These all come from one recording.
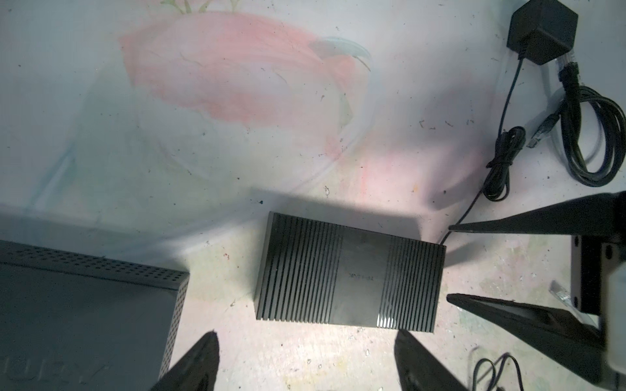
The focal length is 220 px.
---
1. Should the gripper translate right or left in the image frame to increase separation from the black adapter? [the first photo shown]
Left
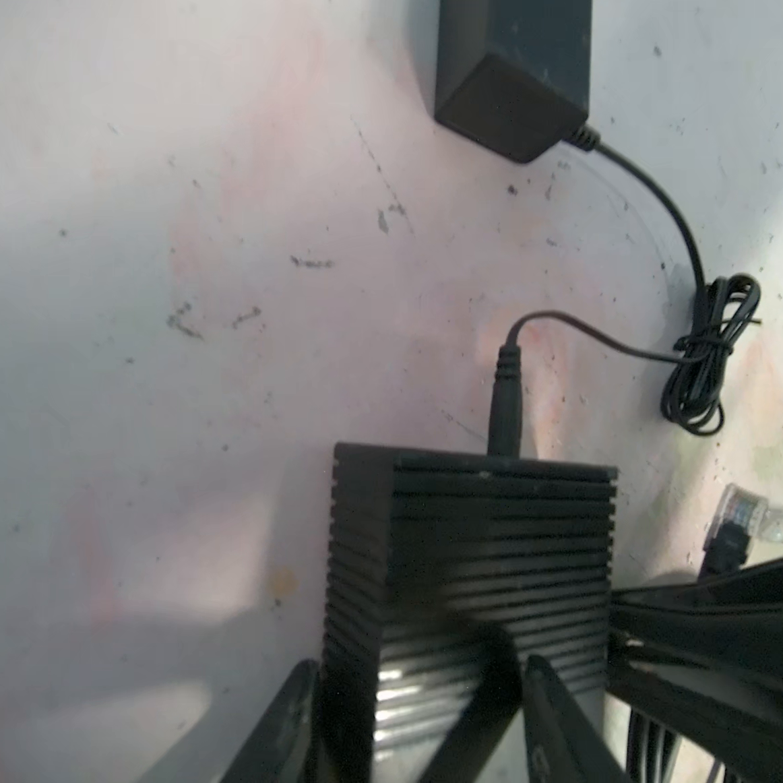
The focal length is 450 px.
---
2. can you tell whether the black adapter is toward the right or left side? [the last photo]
Right
